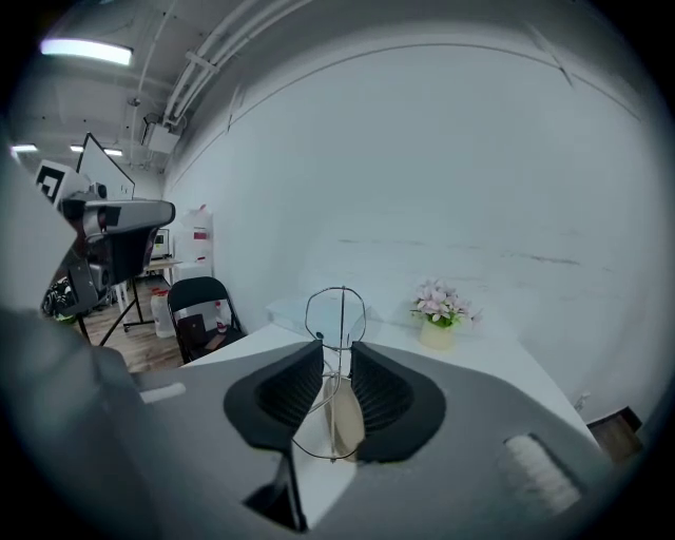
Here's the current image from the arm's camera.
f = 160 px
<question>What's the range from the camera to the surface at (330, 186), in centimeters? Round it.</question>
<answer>63</answer>
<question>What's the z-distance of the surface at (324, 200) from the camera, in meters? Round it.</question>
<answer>0.65</answer>
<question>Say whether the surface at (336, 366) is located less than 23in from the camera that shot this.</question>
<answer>Yes</answer>
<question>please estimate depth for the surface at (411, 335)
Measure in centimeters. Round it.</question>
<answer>50</answer>
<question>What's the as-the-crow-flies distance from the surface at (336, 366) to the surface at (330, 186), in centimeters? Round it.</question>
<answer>65</answer>
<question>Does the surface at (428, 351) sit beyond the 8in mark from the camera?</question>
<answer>Yes</answer>
